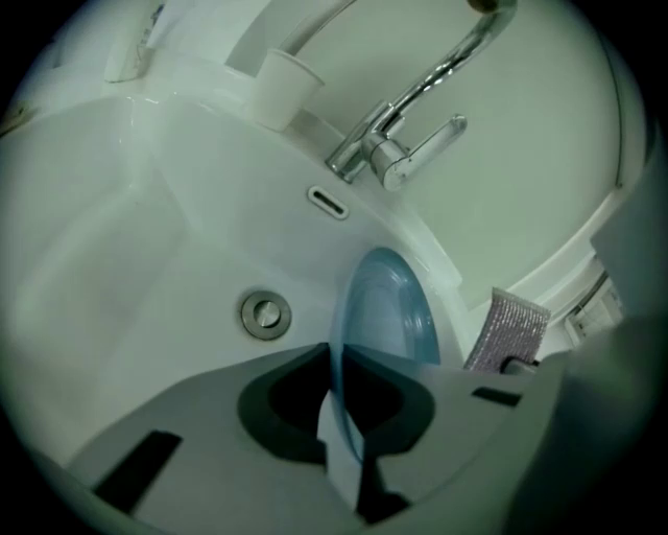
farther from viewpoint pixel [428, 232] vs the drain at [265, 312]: Pixel [428, 232].
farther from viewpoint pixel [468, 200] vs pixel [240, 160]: Pixel [468, 200].
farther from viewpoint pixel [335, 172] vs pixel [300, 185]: Pixel [335, 172].
